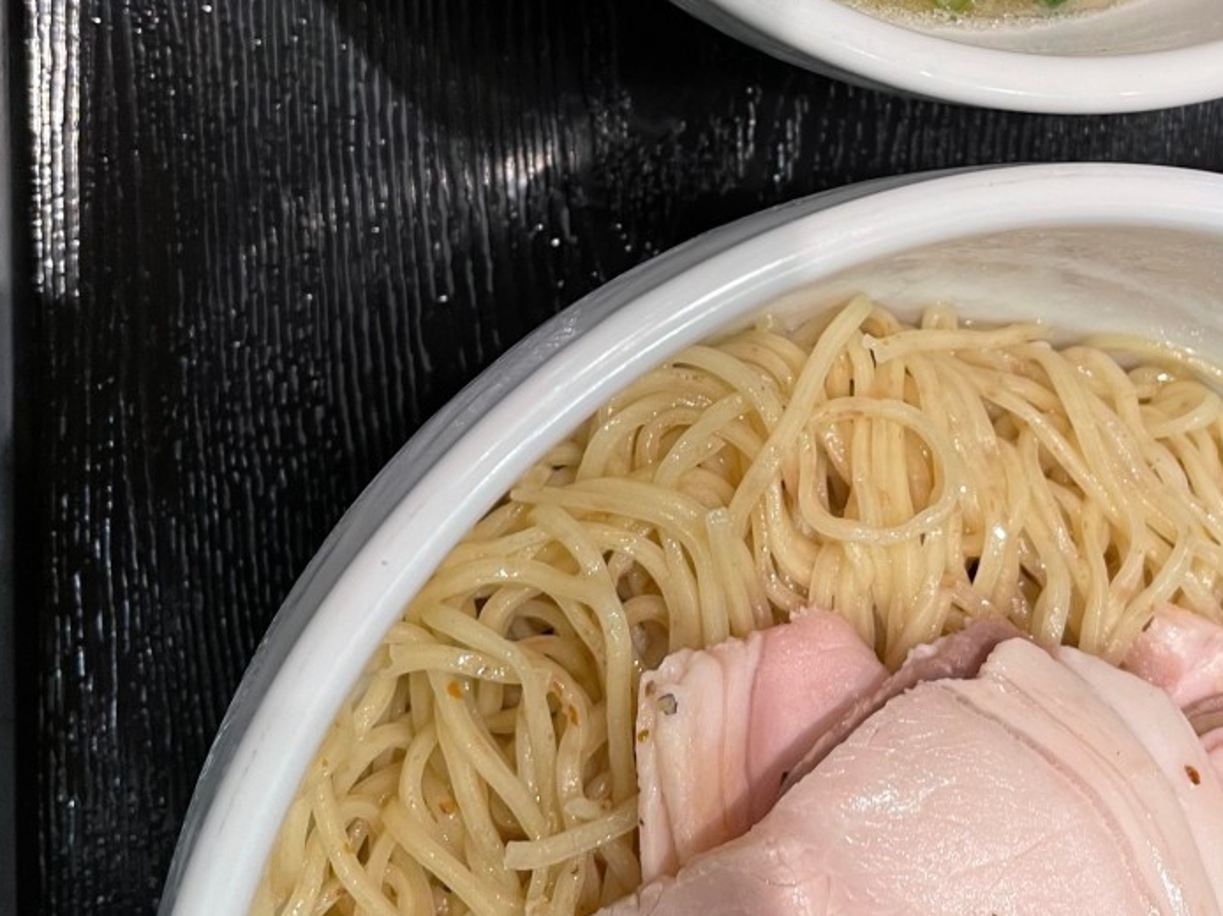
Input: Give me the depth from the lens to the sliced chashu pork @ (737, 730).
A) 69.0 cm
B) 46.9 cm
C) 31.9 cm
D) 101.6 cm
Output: C)
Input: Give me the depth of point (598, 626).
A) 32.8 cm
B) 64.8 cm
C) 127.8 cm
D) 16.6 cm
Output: A)
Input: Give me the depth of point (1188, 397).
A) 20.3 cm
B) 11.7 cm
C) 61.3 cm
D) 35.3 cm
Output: D)
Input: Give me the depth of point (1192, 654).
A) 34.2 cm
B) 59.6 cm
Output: A)
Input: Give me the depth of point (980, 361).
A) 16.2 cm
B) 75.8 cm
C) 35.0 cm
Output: C)
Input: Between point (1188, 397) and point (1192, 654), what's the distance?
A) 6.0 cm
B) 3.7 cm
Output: B)
